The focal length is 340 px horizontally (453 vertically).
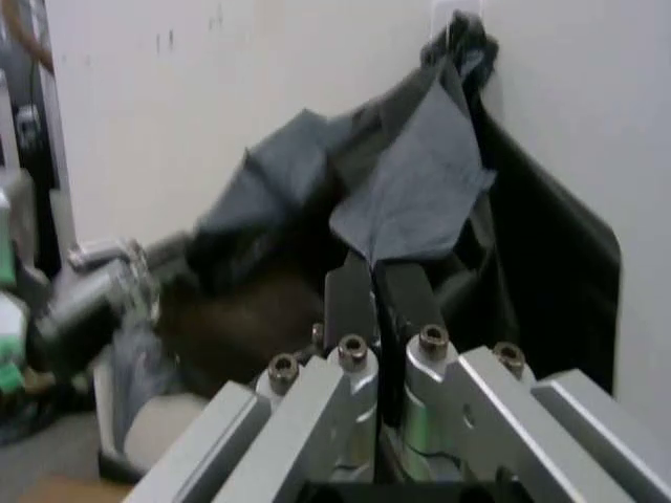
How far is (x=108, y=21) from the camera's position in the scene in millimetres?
583

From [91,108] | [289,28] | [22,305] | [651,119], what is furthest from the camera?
[91,108]

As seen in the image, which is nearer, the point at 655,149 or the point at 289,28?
the point at 655,149

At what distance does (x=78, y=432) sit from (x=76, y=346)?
94.2cm

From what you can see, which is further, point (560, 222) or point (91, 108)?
point (91, 108)

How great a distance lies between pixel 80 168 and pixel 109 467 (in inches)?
19.80

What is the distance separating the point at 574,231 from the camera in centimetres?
29.7

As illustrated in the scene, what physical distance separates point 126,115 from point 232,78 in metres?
0.244

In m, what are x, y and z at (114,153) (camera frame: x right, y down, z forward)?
(-0.400, -0.141, 0.625)

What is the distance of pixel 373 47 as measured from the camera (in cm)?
39.7

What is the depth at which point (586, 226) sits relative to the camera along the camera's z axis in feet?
0.961

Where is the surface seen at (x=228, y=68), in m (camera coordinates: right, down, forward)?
(-0.149, -0.202, 0.490)

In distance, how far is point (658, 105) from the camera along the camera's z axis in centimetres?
29.5

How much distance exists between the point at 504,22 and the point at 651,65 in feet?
0.409

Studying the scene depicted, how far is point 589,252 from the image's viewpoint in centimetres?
29.1

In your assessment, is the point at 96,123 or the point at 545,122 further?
the point at 96,123

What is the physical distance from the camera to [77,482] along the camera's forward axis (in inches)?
27.48

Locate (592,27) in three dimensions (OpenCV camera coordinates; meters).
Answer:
(0.239, -0.156, 0.308)

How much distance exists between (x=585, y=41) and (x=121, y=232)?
73.1cm

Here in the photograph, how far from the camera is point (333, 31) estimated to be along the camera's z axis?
0.415 m

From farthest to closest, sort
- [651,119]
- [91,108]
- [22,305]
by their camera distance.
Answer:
[91,108] > [651,119] > [22,305]

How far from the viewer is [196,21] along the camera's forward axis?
50.3 centimetres

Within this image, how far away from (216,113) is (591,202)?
1.569 ft
